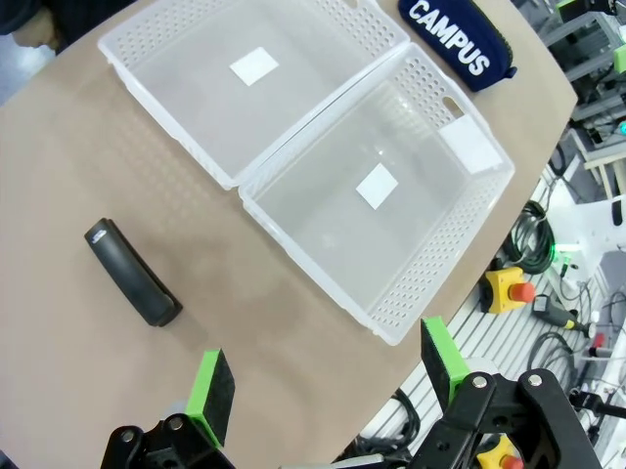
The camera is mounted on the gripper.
Query: Which one is more in the foreground, the stapler at [132, 273] or the whole pouch at [459, 44]?
Result: The stapler is closer.
Query: Which one is more in the foreground, the surface at [156, 385] or the surface at [562, 149]?
Result: The surface at [156, 385] is closer.
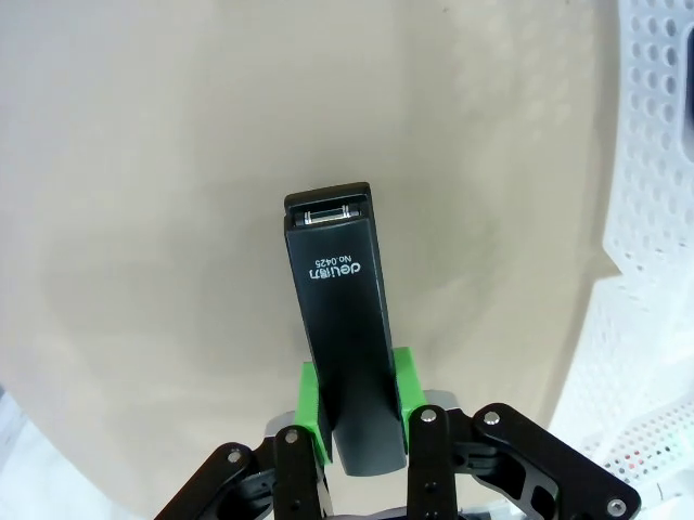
Query: Which one is more in the foreground, the surface at [290, 459] or the stapler at [337, 294]?
Result: The surface at [290, 459] is closer.
Query: Which one is more in the foreground, the surface at [317, 54] or the surface at [209, 438]?
Result: The surface at [317, 54] is closer.
